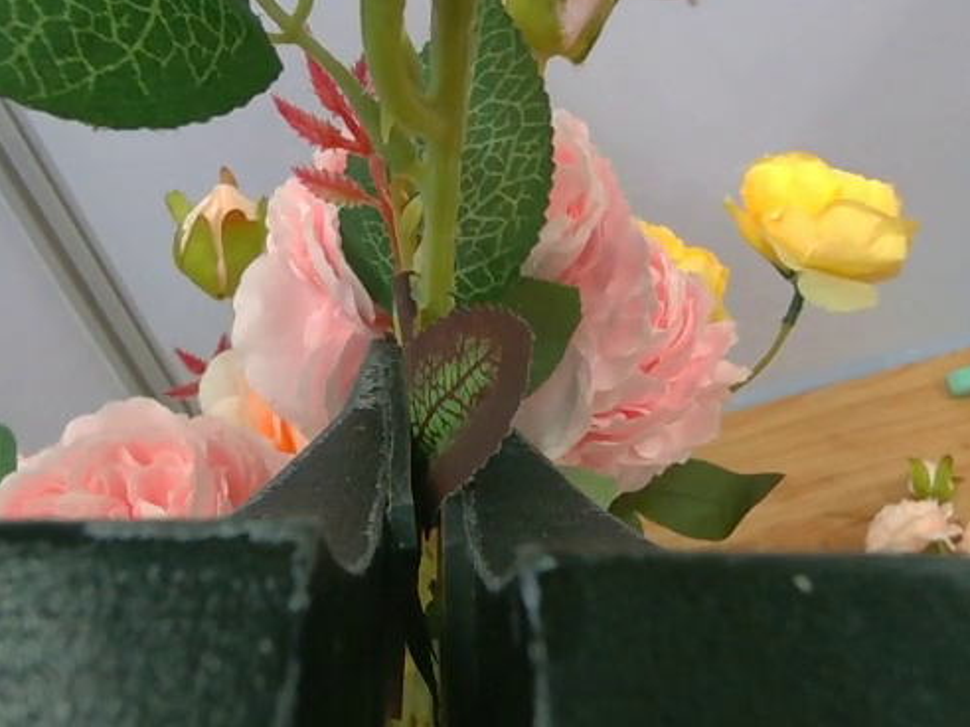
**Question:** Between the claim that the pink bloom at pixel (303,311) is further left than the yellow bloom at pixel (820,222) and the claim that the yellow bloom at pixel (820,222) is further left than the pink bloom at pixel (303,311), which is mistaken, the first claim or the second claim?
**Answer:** the second claim

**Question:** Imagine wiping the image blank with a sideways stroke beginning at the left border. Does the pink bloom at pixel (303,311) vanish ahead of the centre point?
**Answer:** yes

